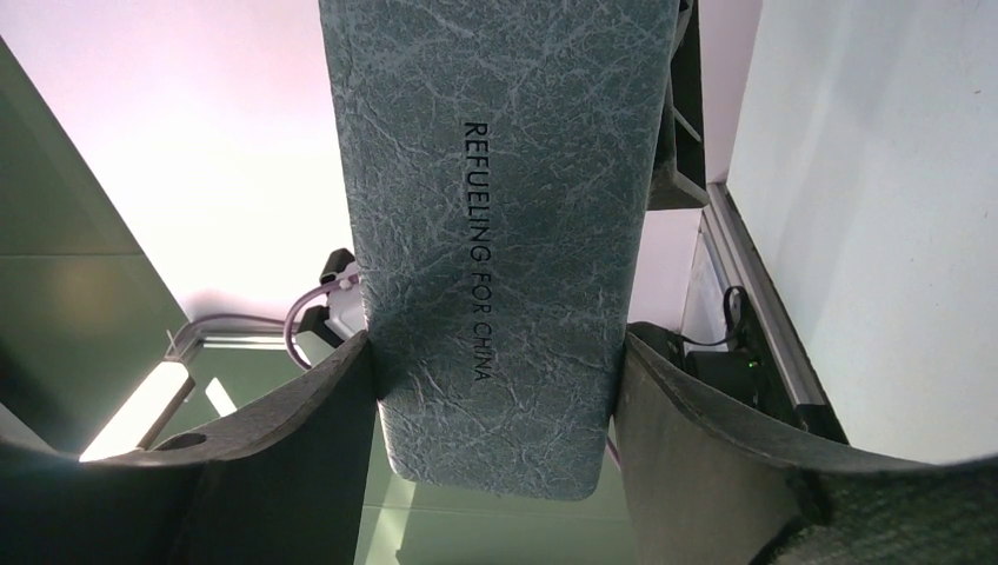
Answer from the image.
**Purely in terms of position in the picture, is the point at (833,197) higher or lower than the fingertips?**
higher

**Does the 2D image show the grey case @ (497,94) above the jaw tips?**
yes

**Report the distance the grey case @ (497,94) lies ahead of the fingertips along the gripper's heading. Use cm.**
0.6 centimetres

